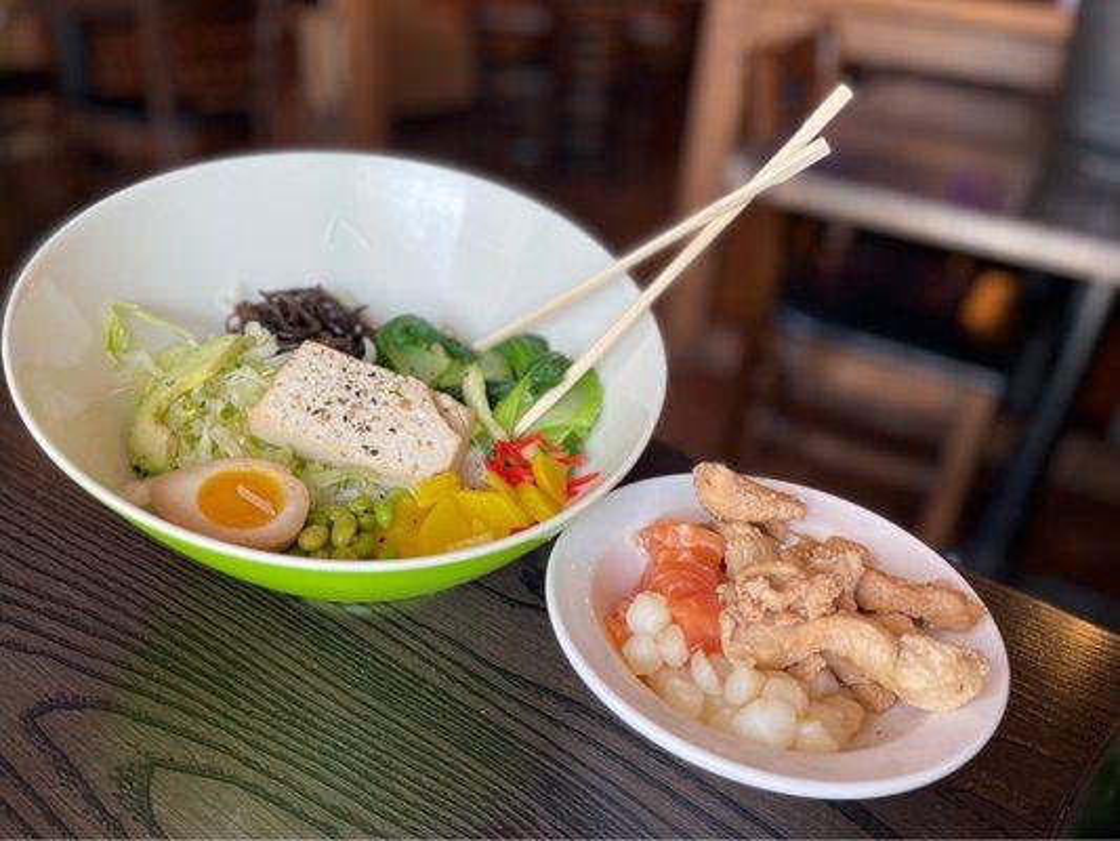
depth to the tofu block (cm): 53.1
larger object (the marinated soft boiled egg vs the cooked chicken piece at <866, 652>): cooked chicken piece
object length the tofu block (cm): 7.3
